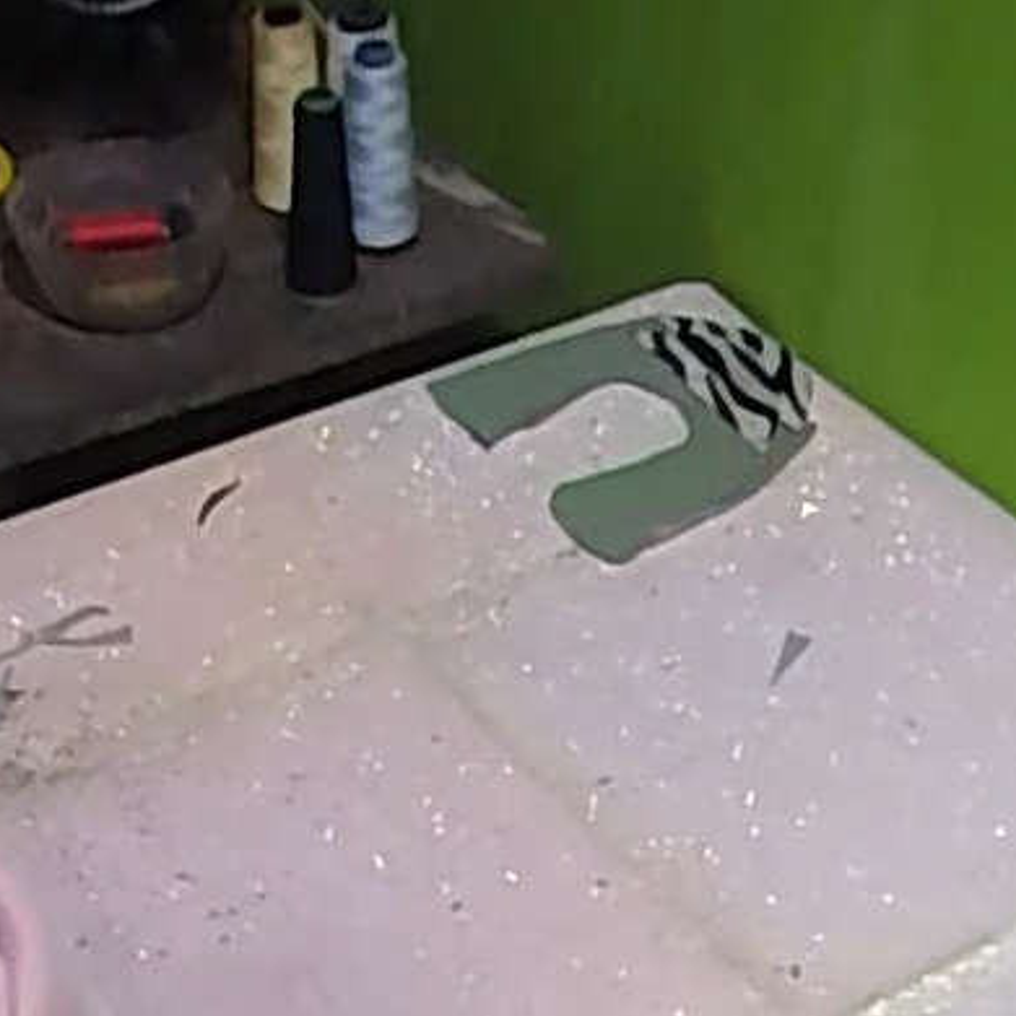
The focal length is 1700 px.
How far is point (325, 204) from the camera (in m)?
0.904
